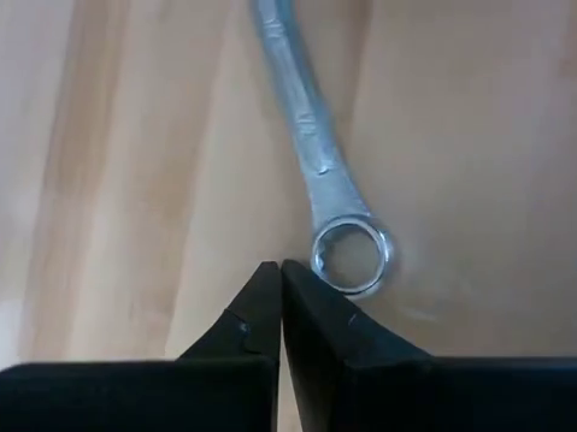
Measured from the camera, the spot at pixel (423, 319) is 0.09 meters away.
The spot at pixel (208, 30) and the spot at pixel (533, 260) differ in depth, and the closer of them is the spot at pixel (533, 260).
Going straight from the spot at pixel (483, 55) to the spot at pixel (208, 47) covers 0.07 meters.
